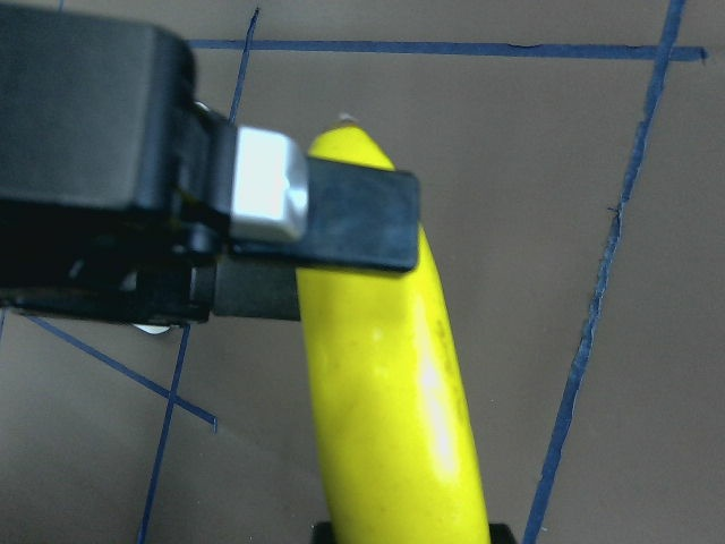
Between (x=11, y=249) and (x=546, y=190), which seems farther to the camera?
(x=546, y=190)

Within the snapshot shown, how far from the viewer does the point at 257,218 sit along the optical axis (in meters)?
0.109

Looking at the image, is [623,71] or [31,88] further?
[623,71]

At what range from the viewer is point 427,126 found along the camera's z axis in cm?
44.6

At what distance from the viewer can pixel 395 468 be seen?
12.4 centimetres

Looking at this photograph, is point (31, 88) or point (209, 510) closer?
point (31, 88)

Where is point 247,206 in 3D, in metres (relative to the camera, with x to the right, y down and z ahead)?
(-0.024, -0.013, 0.108)

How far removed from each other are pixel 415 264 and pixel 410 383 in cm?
2.9

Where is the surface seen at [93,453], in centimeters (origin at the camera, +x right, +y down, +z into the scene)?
(-34.4, 23.3, 66.4)

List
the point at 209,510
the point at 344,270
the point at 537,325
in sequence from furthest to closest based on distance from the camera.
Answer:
1. the point at 209,510
2. the point at 537,325
3. the point at 344,270

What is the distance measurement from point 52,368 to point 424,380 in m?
0.748

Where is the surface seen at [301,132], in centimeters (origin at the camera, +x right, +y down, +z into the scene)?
(-6.1, -13.6, 51.7)

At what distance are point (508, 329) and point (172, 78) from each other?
34.9cm

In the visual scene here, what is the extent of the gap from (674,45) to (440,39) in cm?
17.7

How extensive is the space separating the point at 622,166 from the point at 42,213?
370 millimetres

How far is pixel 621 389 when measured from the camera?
14.16 inches

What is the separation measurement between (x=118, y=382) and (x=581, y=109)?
0.589 metres

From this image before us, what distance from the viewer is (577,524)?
1.212 feet

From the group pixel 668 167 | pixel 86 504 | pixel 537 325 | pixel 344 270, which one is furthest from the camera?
pixel 86 504

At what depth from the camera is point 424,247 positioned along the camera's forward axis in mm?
139

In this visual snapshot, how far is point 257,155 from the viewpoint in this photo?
0.111 m

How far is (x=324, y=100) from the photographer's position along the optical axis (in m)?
0.504

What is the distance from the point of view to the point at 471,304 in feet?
1.370
